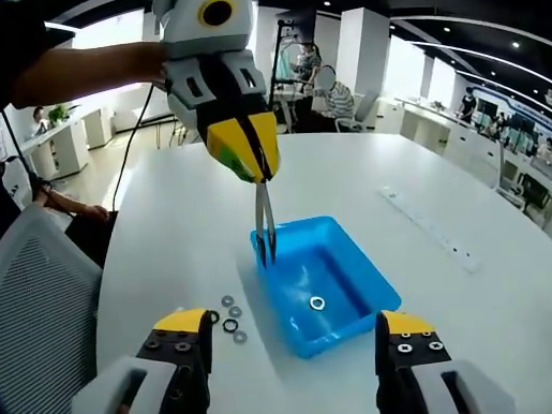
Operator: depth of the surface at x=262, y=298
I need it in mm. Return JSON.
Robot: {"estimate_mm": 262}
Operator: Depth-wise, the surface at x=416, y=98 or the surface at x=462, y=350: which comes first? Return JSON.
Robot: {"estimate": "surface at x=462, y=350"}
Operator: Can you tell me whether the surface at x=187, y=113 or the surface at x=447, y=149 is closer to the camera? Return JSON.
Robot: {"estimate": "surface at x=187, y=113"}
